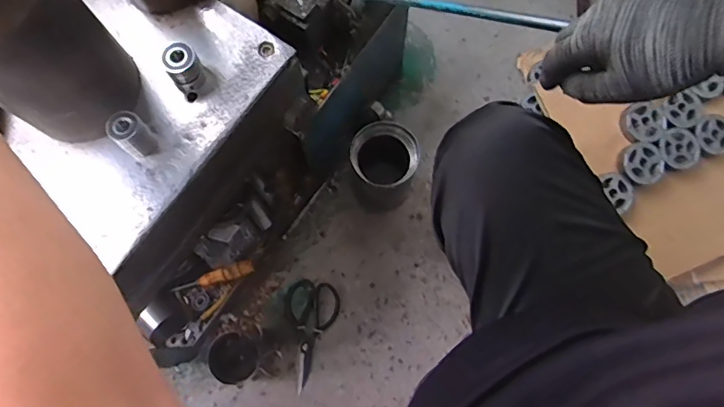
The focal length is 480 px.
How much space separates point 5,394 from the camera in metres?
0.186

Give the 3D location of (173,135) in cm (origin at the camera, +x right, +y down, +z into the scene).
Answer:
(-21.8, -7.9, 55.5)

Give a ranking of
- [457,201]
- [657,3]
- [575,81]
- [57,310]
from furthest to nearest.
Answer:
[457,201], [575,81], [657,3], [57,310]

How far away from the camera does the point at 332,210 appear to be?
1.001 m

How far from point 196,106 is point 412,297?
1.865 feet

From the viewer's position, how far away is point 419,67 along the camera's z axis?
3.575 feet

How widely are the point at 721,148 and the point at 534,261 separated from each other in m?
0.694

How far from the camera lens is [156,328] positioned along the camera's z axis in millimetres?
870

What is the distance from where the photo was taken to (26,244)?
0.223 m

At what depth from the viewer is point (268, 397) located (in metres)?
0.895

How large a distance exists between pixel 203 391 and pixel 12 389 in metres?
0.790

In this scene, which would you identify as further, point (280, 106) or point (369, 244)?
point (369, 244)

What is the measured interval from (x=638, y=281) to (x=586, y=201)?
99mm

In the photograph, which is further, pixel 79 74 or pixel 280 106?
pixel 280 106

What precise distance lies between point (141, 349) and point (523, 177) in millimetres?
370

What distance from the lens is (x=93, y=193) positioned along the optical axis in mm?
549

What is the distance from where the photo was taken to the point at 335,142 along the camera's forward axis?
98.2 cm

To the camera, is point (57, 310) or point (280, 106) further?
point (280, 106)

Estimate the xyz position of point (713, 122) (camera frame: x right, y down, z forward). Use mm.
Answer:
(677, -156, 925)

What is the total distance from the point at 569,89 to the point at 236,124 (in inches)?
13.93

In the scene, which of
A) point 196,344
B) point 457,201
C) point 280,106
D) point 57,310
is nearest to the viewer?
point 57,310

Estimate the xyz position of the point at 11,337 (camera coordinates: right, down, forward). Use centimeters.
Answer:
(-14.3, 5.5, 19.6)

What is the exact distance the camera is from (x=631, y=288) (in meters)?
0.481
